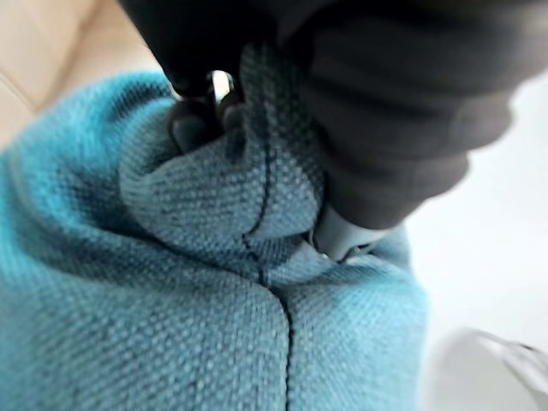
Estimate the camera's range to point (47, 36). Report lengths in inches. Roughly is fine. Reply in plain English.
Answer:
Somewhere near 17 inches.
Distance of point (237, 234) from the lens? Report lengths in inches. Roughly is fine. Reply in plain English.
Answer:
3 inches.
distance from camera to point (119, 366)? Report lengths in inches. Roughly is fine. Reply in plain English.
Answer:
Somewhere near 3 inches.
Which is farther away in this picture, point (448, 42) or point (300, 80)? Reply in plain English.
Answer:
point (300, 80)
Say the depth of point (358, 228). Report lengths in inches. Roughly is fine. Reply in plain English.
Answer:
3 inches.
Give the 3D distance separating point (358, 228) and point (159, 19). Report lengths in inches. Roughly is fine. Reply in plain English.
Answer:
Approximately 3 inches.
Between point (300, 80) and point (119, 366), how far is it? Report lengths in inches. Roughly is fine. Reply in plain English.
Answer:
Roughly 4 inches in a straight line.
Distance from camera to point (159, 19): does it exceed 4 inches?
Answer:
no
